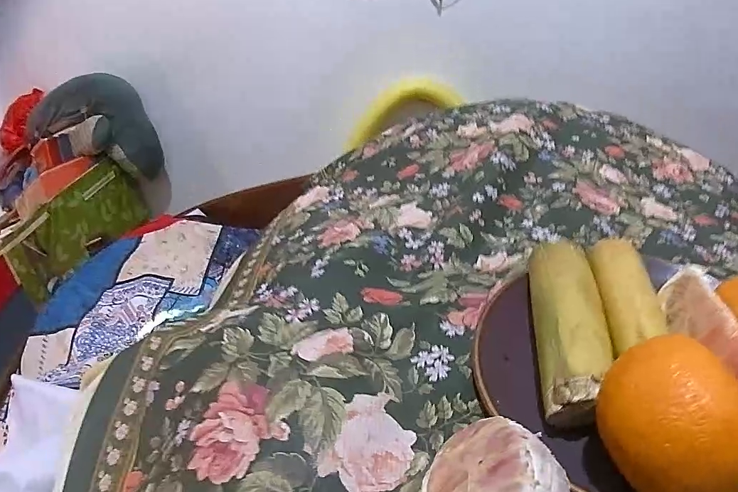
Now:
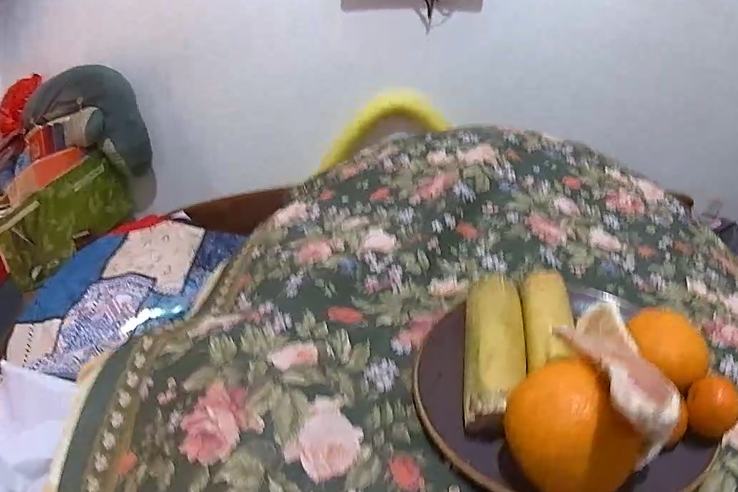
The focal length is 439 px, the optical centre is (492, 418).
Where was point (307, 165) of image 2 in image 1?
[325, 157]
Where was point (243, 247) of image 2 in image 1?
[262, 237]
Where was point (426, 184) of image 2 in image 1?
[460, 156]
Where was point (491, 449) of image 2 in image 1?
[576, 448]
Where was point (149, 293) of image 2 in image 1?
[166, 294]
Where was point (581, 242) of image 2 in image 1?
[634, 211]
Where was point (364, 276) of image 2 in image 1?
[400, 254]
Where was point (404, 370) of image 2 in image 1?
[460, 355]
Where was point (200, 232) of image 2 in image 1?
[216, 229]
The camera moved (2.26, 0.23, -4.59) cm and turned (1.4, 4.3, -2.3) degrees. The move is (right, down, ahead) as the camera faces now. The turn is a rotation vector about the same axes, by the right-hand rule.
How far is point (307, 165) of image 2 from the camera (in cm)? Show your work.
Match in image 1: (325, 157)
Lens distortion: too large to triangulate
Depth ≈ 117.3 cm
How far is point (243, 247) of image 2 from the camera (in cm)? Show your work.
Match in image 1: (262, 237)
Lens distortion: too large to triangulate
Depth ≈ 47.7 cm
